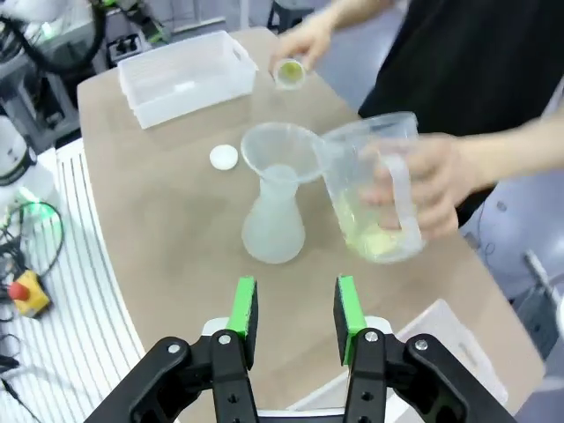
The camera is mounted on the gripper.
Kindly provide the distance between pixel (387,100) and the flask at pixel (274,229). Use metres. 0.392
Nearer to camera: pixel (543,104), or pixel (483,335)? pixel (543,104)
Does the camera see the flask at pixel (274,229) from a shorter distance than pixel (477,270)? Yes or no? Yes
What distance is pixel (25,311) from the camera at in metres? 0.488
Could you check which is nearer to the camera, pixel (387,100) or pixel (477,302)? pixel (477,302)
